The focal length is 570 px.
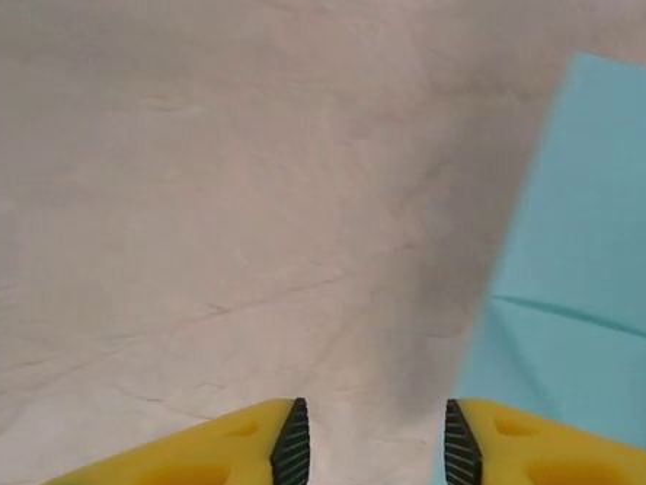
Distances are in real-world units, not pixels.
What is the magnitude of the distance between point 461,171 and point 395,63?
6.6cm

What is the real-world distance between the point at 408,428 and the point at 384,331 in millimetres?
50

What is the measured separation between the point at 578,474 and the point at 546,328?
149mm

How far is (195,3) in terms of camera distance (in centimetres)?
22.3

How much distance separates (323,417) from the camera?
252 mm

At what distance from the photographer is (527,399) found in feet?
0.687

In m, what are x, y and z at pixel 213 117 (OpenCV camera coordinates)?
(-0.043, -0.050, 0.227)

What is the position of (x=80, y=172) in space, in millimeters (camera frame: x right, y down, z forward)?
(-84, -24, 204)

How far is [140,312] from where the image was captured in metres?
0.214

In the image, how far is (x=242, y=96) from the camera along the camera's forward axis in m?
0.233

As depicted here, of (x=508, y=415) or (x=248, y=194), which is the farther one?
(x=248, y=194)

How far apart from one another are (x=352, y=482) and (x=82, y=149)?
17.9cm

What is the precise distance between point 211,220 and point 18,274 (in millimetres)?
67

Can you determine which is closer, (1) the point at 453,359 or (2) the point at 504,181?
(1) the point at 453,359

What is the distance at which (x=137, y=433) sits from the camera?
214 millimetres

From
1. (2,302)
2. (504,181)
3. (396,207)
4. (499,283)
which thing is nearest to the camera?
(2,302)

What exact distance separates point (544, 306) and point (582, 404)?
3.7cm

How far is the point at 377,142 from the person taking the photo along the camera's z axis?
267mm

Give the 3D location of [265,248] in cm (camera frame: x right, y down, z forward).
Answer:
(-2.3, 0.2, 23.9)

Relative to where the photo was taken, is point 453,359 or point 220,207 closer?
point 220,207

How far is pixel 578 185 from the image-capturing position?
0.676ft

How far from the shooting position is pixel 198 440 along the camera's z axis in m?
0.077

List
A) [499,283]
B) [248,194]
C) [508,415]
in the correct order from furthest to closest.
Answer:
[248,194] > [499,283] > [508,415]
